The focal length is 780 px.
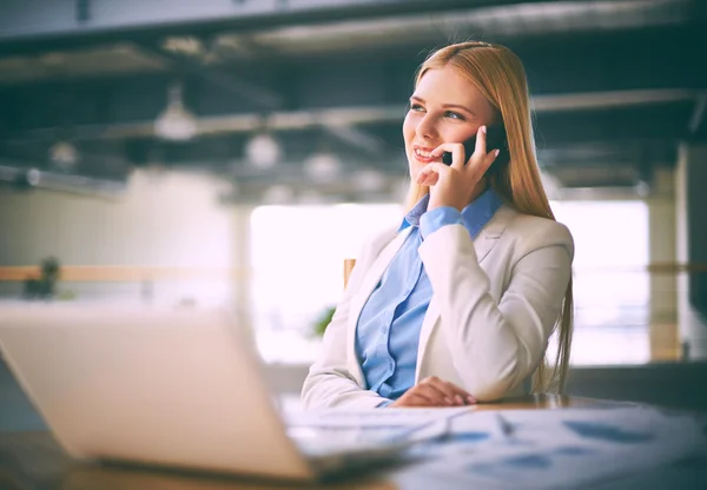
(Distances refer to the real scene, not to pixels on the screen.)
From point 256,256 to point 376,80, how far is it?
1223cm

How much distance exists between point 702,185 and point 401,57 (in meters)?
5.58

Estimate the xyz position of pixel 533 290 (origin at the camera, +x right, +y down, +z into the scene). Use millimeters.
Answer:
(307, 77, 1331)

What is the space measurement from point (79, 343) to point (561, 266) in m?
0.93

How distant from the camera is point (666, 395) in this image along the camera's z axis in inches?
227

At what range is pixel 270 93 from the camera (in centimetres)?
895

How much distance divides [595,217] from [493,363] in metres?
17.8

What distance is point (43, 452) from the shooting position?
0.83 meters

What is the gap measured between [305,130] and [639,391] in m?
7.82

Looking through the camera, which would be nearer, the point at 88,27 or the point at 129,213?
the point at 88,27

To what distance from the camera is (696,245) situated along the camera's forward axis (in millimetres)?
11117

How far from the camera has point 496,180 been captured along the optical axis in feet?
5.31

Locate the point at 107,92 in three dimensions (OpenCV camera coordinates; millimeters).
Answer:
(-2938, -1825, 9328)

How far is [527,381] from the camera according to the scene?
5.31 feet

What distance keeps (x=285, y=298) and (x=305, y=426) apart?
38.9 ft

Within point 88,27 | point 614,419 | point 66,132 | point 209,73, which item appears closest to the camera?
point 614,419

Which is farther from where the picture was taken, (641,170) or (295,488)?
(641,170)

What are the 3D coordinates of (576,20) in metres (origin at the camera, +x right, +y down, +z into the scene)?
(2.12, -2.13, 7.40)

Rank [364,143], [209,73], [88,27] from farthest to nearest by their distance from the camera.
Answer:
[364,143]
[209,73]
[88,27]

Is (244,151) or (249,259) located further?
(249,259)

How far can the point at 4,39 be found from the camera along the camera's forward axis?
17.5 feet

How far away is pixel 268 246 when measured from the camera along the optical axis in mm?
19875

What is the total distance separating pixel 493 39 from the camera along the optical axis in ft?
23.5
